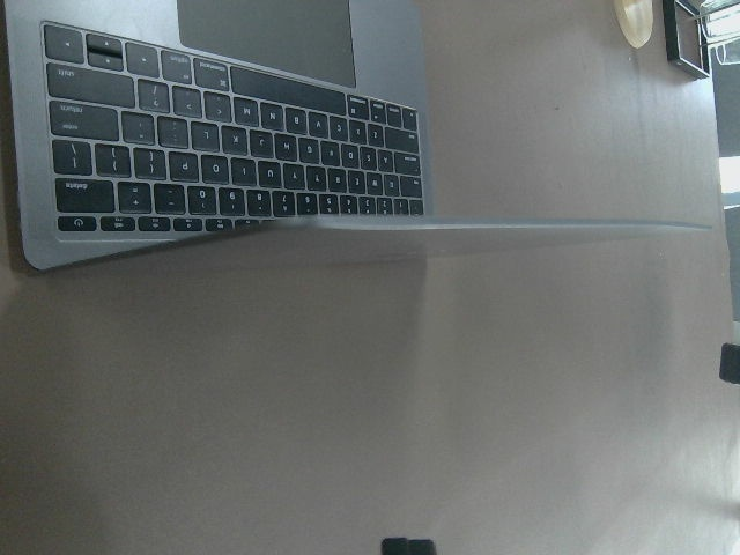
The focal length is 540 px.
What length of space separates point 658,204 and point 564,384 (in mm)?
442

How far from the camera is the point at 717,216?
1.165 metres

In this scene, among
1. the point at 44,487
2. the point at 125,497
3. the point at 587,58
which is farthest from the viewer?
the point at 587,58

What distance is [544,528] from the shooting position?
1.898 ft

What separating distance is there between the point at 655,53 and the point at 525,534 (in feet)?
2.689

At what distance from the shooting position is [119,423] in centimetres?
28.0

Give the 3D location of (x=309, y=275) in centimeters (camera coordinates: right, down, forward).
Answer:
(-4.2, -0.3, 37.3)

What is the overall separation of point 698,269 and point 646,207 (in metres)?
0.294

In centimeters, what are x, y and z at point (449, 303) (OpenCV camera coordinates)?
(7.0, 2.0, 48.2)

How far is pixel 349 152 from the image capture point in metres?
0.391

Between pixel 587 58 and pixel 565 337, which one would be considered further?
pixel 587 58

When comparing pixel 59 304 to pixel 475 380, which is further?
pixel 475 380

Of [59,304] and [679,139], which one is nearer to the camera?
[59,304]

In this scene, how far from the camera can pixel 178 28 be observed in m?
0.304

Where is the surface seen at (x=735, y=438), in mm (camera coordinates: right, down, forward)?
(808, 350, 1183)

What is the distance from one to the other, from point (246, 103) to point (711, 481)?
3.726 ft

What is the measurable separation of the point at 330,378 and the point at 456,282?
167 millimetres

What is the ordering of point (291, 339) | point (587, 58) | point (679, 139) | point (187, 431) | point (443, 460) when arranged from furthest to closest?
point (679, 139) → point (587, 58) → point (443, 460) → point (291, 339) → point (187, 431)

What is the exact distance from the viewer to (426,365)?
45.5 cm

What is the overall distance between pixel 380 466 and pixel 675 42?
959 mm

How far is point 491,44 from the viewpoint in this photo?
0.553 meters

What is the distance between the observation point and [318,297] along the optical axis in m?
0.377

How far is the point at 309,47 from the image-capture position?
1.213 ft
